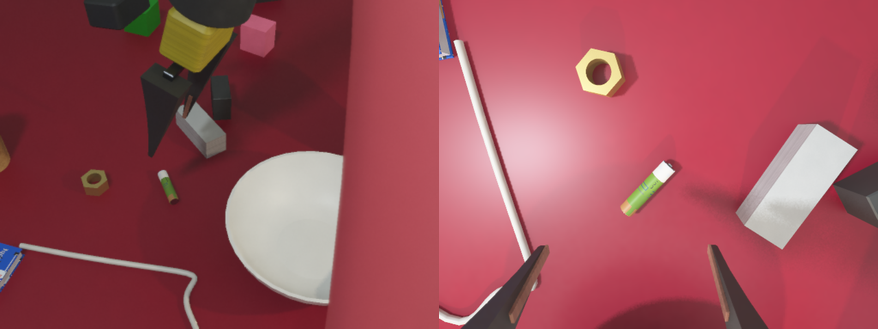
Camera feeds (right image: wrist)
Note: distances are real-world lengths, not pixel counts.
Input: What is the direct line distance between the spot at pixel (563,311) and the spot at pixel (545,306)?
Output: 1.5 cm
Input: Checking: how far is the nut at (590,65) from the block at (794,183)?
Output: About 14.4 cm apart.
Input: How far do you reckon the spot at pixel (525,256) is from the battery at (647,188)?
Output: Estimated: 10.4 cm.
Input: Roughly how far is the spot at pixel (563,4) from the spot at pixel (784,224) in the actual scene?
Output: That's roughly 19.7 cm.
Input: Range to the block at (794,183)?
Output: I'd estimate 16.2 cm.
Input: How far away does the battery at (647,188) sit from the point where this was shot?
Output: The camera is 18.4 cm from the battery at (647,188).
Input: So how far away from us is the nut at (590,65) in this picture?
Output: Looks like 17.8 cm.
